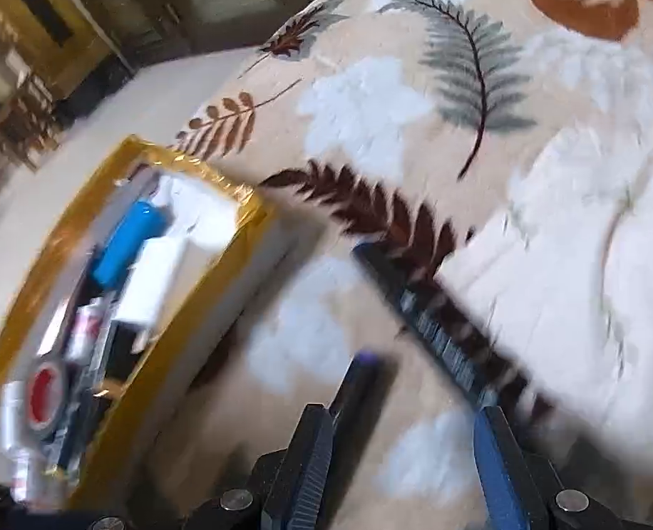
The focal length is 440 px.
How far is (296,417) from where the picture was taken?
19.5cm

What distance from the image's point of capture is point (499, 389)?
149mm

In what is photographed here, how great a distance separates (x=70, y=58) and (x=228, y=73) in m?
1.44

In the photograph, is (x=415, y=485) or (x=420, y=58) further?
(x=420, y=58)

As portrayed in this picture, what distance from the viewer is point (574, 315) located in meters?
0.14

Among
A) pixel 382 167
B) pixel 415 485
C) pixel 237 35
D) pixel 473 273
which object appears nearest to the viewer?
pixel 415 485

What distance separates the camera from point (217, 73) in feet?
5.43

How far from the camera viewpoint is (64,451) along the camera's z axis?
21.8 centimetres

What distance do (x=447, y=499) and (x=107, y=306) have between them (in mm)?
251

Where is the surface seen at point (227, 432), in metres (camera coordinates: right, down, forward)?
(-0.053, 0.082, 0.207)

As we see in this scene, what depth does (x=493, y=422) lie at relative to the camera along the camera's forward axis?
0.10 metres

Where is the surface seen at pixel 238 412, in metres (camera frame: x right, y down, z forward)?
(-0.046, 0.072, 0.211)

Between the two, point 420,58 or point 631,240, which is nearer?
point 631,240

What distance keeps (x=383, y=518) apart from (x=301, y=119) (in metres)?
0.26

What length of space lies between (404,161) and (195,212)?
149 mm

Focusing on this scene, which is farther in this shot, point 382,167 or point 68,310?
point 68,310

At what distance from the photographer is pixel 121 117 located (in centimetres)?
195.2

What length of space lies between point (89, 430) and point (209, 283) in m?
0.12

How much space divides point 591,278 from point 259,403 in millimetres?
159

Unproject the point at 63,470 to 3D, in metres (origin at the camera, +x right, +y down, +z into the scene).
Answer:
(-0.168, 0.116, 0.213)

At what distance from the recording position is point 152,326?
0.23m

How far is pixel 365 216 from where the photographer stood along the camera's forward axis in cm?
23.4

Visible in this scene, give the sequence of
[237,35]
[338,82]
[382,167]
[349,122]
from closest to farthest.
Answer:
[382,167] → [349,122] → [338,82] → [237,35]
